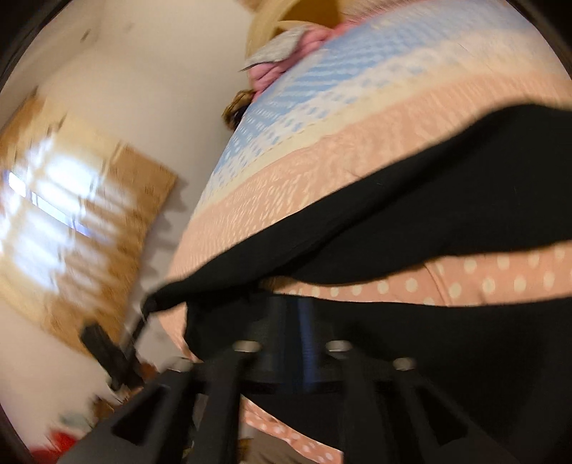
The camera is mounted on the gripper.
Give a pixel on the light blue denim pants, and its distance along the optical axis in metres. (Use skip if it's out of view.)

skip

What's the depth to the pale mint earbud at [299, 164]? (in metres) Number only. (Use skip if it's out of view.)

skip

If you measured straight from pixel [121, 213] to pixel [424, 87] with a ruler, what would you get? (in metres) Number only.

1.683

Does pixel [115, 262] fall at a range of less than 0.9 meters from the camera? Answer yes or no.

No.

